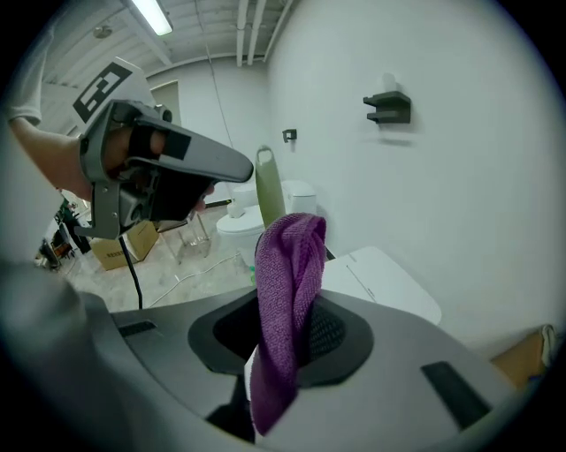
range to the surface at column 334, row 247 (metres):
1.002
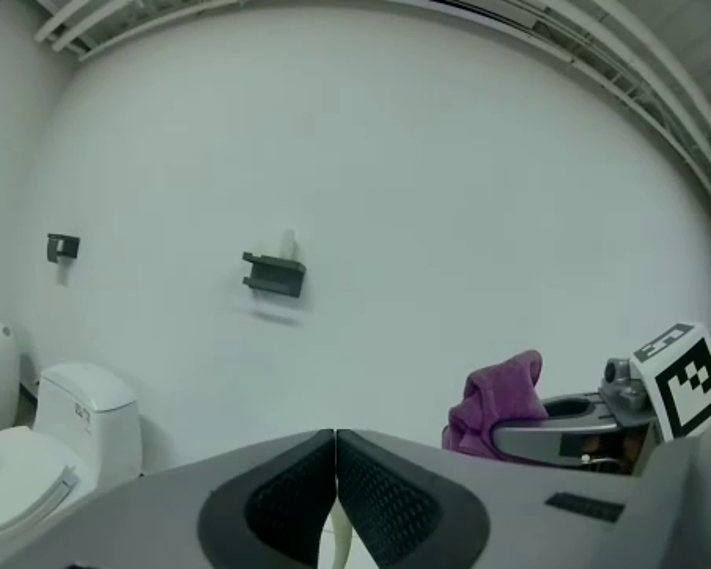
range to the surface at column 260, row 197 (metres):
0.666
